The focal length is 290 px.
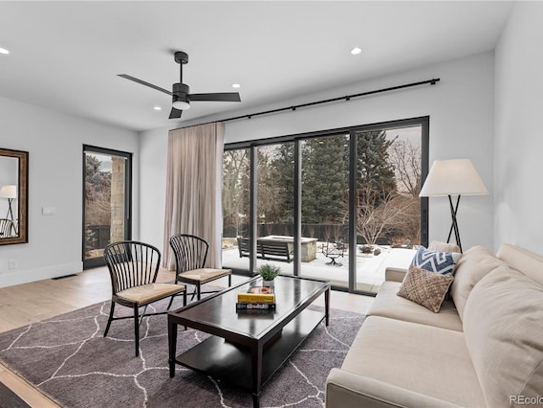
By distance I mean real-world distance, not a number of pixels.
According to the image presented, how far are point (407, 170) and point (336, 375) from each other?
3.00m

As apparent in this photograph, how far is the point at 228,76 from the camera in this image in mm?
3466

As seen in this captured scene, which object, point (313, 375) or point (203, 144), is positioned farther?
point (203, 144)

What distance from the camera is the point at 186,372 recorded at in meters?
2.01

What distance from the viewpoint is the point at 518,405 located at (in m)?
0.87

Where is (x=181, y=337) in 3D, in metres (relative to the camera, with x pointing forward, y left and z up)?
(2.53, 0.81, -1.19)

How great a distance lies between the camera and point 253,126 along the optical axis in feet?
14.9

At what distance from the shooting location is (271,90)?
390cm

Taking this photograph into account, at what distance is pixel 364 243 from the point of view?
374 centimetres

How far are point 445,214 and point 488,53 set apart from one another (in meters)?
1.70

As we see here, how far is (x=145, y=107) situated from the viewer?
4536 millimetres

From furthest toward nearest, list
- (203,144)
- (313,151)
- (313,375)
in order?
(203,144) > (313,151) > (313,375)

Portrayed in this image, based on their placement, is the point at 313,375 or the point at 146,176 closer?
the point at 313,375

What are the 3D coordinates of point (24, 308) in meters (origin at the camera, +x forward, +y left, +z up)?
(3.23, 2.85, -1.20)

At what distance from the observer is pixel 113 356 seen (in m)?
2.21

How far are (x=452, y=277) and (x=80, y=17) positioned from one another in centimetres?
357

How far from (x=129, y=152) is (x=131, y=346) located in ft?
14.8

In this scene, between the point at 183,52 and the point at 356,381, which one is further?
the point at 183,52

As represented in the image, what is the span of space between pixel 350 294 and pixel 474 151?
2.17 meters

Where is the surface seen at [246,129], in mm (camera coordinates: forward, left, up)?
(4629, 414, 1204)

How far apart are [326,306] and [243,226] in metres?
2.37

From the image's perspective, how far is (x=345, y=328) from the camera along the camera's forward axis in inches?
107

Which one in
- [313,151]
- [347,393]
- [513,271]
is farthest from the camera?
[313,151]
